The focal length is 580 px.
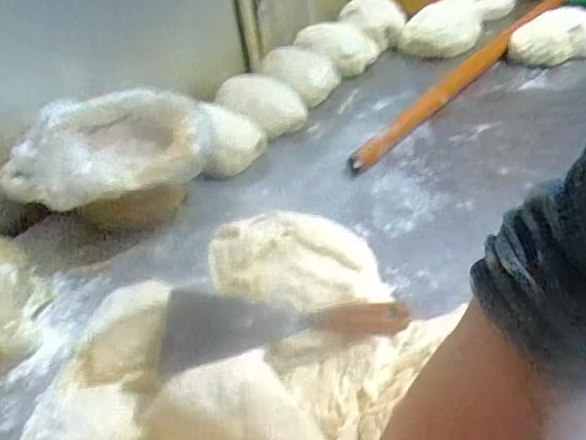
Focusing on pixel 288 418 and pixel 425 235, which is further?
pixel 425 235

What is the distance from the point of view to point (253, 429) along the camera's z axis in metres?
0.430

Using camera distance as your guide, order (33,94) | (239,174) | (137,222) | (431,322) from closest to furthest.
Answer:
(431,322) → (137,222) → (239,174) → (33,94)

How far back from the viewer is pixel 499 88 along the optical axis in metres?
0.938

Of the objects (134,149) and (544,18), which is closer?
(134,149)

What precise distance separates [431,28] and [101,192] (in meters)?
0.685

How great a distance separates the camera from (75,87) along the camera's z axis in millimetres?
1147

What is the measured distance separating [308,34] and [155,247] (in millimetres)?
474

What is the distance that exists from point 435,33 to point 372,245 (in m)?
0.533

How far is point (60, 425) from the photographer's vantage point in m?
0.450

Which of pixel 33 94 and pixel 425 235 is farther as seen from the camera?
pixel 33 94

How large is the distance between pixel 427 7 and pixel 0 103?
822 mm

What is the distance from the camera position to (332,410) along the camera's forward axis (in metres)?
0.478

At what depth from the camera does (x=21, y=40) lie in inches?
39.34

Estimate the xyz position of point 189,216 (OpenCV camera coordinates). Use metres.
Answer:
(-0.132, -0.004, 0.739)

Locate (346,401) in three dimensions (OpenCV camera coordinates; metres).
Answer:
(0.044, 0.150, 0.479)

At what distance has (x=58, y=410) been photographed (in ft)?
1.533

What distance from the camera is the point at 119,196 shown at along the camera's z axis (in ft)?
2.166

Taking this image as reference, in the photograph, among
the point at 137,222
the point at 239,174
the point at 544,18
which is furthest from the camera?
the point at 544,18

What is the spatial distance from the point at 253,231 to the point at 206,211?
0.452 feet

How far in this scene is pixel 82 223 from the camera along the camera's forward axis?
717 millimetres

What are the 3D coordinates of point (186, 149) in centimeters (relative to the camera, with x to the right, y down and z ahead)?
(-13.0, -8.6, 71.2)

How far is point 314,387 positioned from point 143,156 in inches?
15.97
